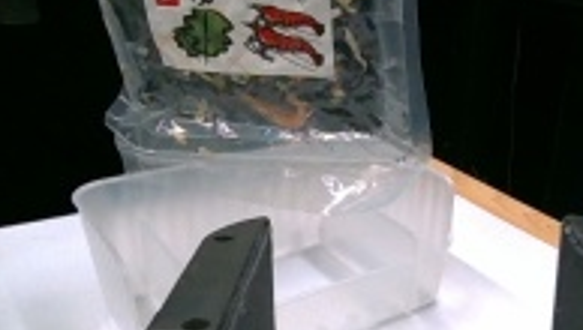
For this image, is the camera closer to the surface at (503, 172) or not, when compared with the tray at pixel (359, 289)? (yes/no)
No
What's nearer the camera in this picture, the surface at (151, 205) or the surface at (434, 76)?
surface at (151, 205)
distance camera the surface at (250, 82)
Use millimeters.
355
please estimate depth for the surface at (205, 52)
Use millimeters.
355
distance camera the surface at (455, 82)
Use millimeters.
1628
